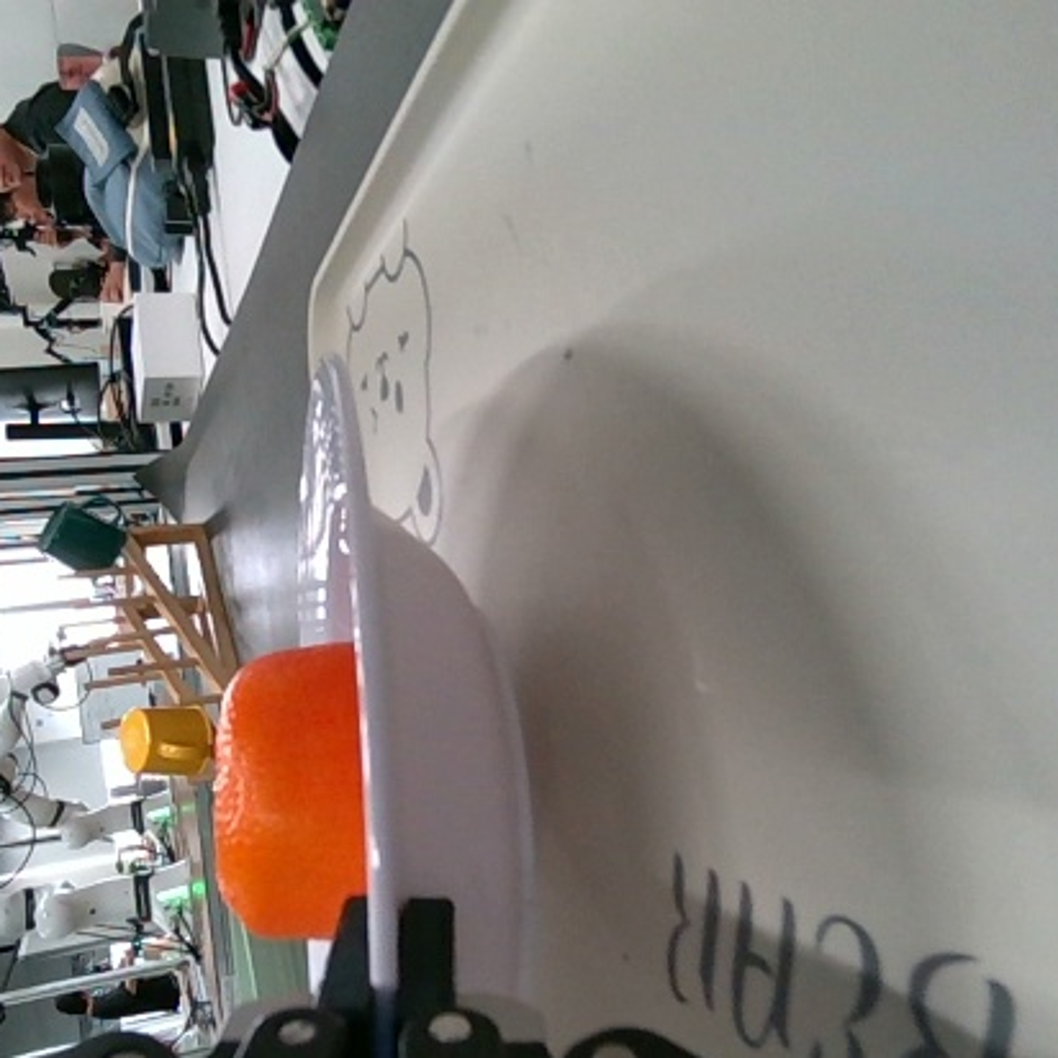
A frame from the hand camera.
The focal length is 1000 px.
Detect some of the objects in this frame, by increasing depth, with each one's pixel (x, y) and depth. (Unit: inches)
- orange fruit: [288, 794]; 7.7 in
- yellow mug: [155, 740]; 37.7 in
- green container: [75, 535]; 42.9 in

